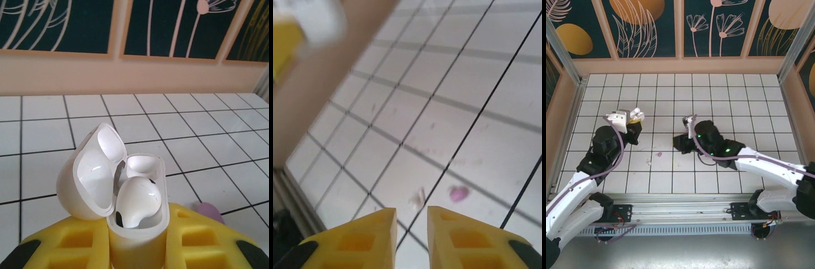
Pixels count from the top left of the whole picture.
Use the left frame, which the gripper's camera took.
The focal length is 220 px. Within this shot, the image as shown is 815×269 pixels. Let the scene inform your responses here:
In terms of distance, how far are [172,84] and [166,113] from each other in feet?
0.458

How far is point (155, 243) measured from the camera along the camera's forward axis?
0.068 meters

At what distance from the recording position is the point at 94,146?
90mm

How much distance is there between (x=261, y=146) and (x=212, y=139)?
141mm

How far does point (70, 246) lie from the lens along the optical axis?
0.070 meters

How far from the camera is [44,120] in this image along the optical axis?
487mm

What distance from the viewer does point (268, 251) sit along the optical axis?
1.172 ft

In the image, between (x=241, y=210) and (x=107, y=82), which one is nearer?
(x=241, y=210)

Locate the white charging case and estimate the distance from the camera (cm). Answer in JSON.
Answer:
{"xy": [135, 241], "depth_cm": 6.6}

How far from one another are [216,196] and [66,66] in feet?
1.462

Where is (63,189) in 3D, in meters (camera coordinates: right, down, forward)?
(-0.022, 0.017, 0.069)

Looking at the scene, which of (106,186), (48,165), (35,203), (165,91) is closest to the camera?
(106,186)

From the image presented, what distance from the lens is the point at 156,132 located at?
1.757 ft

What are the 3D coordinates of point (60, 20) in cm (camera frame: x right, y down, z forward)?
(-15.9, -24.4, 46.9)

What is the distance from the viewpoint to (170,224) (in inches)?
2.81

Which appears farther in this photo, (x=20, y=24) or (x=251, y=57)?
(x=251, y=57)

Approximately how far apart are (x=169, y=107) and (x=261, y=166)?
27.5 cm

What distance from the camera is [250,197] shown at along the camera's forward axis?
1.436 feet
